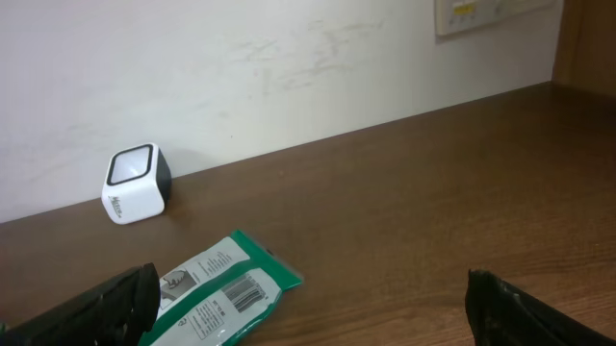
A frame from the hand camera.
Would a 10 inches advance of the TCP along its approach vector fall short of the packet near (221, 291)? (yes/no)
No
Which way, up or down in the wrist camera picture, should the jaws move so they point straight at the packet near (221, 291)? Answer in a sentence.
The gripper should go down.
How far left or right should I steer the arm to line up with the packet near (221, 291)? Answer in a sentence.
It's 3.3 inches to the left.
